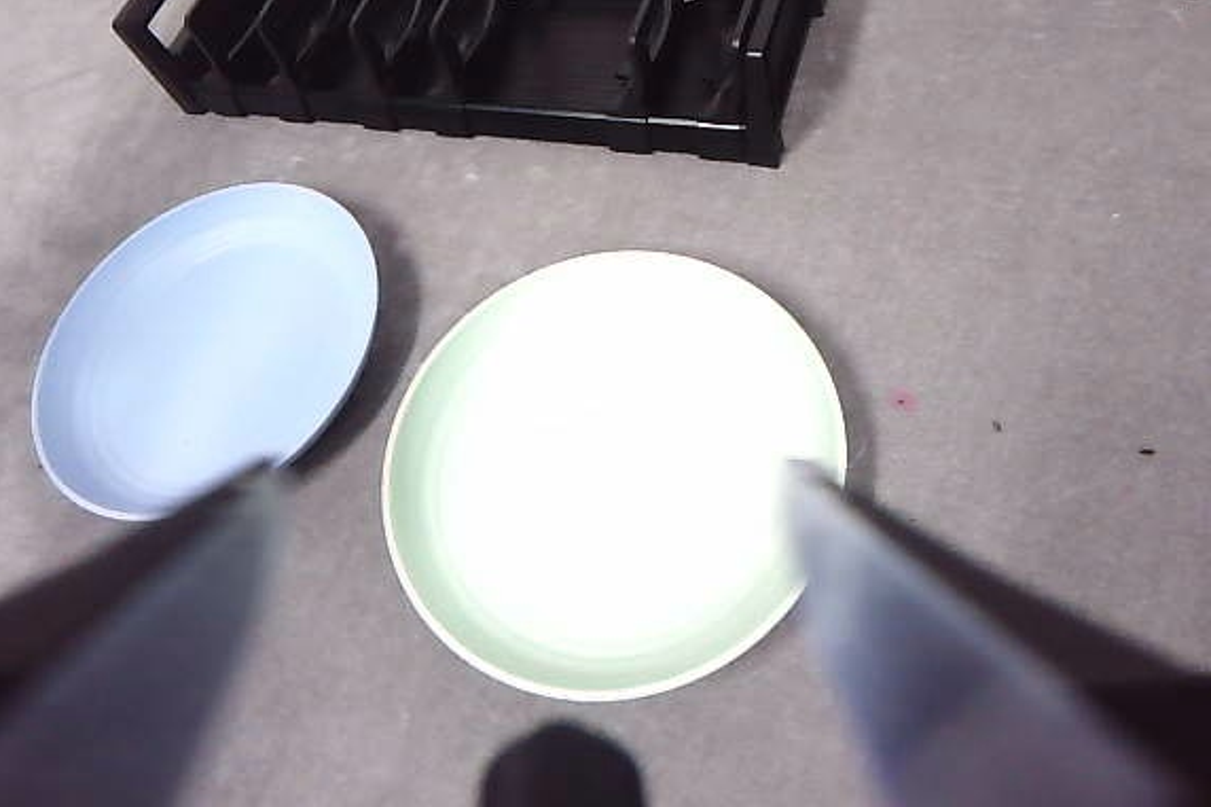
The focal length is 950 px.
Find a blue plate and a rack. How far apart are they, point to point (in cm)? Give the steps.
Blue plate: at (210, 346), depth ~ 52.7 cm
Rack: at (676, 60), depth ~ 53.5 cm
Gap in the image plane ~ 30.4 cm
Depth gap = 53.5 - 52.7 = 0.8 cm
Total distance = sqrt(gap in the image plane**2 + depth gap**2) = sqrt(30.4**2 + 0.8**2) = 30.4 cm
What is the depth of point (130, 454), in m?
0.501
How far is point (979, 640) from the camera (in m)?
0.088
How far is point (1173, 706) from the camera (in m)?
0.067
